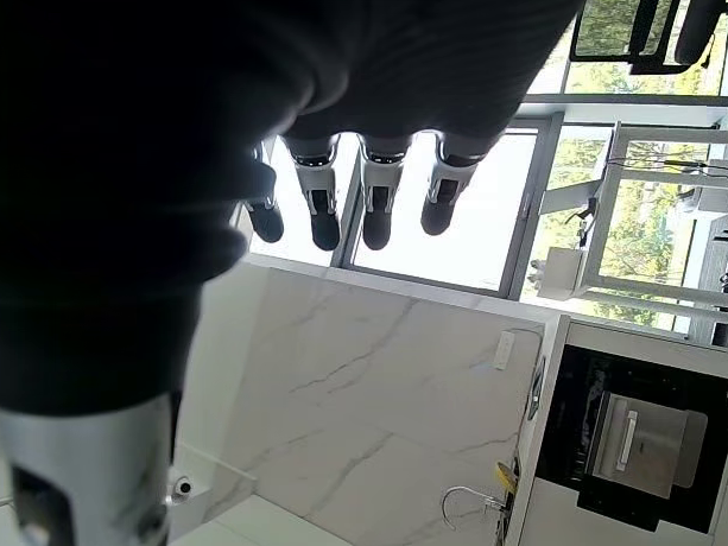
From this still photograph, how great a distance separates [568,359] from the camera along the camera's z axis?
1.516 meters

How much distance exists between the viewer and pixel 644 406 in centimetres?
121.7

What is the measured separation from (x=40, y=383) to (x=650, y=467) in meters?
1.583

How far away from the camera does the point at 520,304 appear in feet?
6.817

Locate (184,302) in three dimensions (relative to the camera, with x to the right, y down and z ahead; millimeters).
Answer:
(-29, 5, 58)

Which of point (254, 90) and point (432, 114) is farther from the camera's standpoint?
point (432, 114)

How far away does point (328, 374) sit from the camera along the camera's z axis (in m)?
2.341

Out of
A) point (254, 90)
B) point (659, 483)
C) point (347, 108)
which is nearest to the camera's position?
point (254, 90)

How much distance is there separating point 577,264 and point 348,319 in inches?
50.05

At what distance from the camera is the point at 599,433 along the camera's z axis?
1.239m

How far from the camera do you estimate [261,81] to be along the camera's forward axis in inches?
1.90

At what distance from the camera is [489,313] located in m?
2.131

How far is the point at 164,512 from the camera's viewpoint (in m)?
0.061

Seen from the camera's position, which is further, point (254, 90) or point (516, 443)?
point (516, 443)

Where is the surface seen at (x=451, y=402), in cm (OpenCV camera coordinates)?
(49.3, 73.6, 210.4)

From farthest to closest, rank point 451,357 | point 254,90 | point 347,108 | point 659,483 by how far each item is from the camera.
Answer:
point 451,357 > point 659,483 > point 347,108 > point 254,90

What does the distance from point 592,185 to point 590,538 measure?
4.662ft

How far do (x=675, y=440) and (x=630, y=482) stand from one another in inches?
7.40

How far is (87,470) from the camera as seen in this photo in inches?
1.85

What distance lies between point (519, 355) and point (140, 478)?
7.259ft

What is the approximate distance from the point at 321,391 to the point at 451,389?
2.648ft

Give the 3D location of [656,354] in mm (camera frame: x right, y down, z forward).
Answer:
(1087, 306, 1439)

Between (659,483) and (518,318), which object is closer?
(659,483)
